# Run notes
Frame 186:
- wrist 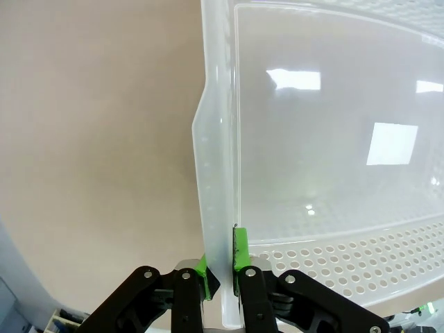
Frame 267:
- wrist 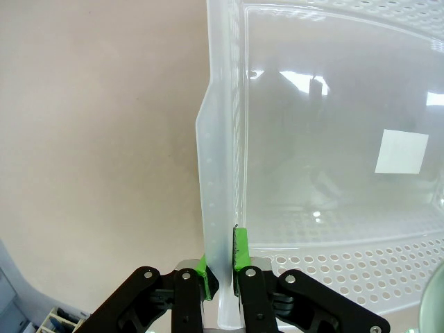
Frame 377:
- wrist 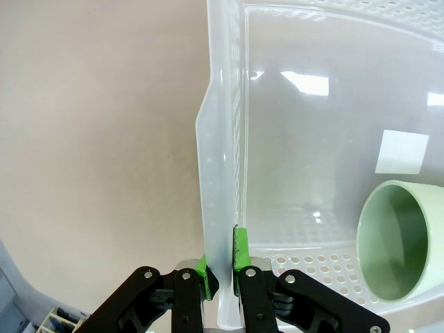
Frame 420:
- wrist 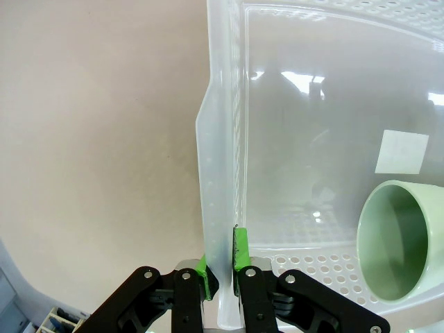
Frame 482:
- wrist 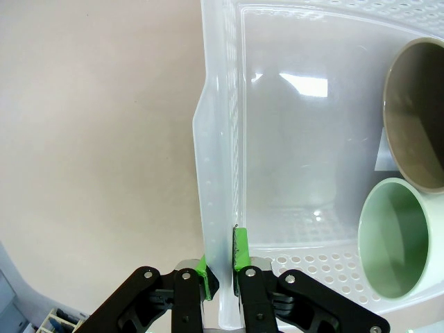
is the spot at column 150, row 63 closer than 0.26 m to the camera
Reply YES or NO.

YES

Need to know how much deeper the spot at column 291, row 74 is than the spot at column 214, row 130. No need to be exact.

0.08 m

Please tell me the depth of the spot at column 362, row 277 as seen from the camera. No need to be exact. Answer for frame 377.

0.17 m

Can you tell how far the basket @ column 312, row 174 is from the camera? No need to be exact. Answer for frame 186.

0.19 m

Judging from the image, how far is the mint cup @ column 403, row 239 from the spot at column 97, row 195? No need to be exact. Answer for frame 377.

0.30 m

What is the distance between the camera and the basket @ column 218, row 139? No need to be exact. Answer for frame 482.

0.09 m

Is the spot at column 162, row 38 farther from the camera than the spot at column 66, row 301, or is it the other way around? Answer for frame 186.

the spot at column 66, row 301

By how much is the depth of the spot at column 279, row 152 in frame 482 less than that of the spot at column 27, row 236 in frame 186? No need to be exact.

0.09 m

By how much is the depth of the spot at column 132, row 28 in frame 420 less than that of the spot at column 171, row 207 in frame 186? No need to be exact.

0.06 m

